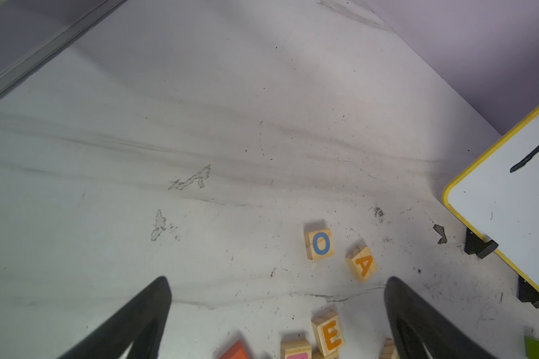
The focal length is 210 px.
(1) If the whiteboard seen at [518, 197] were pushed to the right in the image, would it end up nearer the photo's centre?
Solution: no
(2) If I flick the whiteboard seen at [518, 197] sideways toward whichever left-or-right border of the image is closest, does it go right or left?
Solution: right
